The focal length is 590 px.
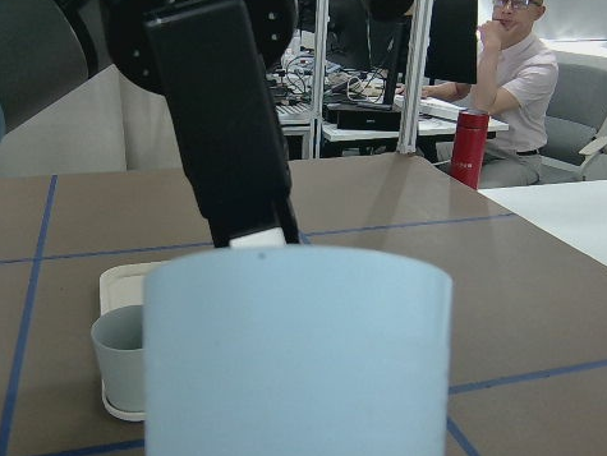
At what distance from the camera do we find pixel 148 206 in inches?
41.36

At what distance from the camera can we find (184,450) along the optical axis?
123 mm

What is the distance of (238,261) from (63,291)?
70.6 cm

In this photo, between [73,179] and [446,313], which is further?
[73,179]

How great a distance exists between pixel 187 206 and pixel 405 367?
96.1 cm

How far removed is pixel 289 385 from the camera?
11.7 centimetres

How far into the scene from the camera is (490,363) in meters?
0.656

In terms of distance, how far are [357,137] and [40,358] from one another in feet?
5.035

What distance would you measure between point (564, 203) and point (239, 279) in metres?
1.452

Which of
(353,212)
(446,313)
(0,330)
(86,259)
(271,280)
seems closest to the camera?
(271,280)

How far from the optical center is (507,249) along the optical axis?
932 mm

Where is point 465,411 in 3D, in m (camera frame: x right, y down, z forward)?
(0.155, 0.176, 0.579)

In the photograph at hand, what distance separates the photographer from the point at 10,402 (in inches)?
21.87

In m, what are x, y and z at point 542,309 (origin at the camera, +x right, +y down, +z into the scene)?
(0.300, 0.103, 0.767)

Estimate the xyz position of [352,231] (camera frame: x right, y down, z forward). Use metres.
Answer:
(0.079, 0.006, 0.974)

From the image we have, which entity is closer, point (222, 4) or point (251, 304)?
point (251, 304)

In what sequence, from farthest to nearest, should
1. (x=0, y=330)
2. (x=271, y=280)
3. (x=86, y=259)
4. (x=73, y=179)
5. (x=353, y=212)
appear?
(x=73, y=179) → (x=353, y=212) → (x=86, y=259) → (x=0, y=330) → (x=271, y=280)

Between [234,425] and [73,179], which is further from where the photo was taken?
[73,179]

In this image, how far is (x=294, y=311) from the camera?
11.8 cm

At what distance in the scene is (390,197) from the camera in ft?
3.727

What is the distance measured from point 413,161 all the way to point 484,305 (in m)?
0.638

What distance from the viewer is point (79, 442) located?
0.514 m
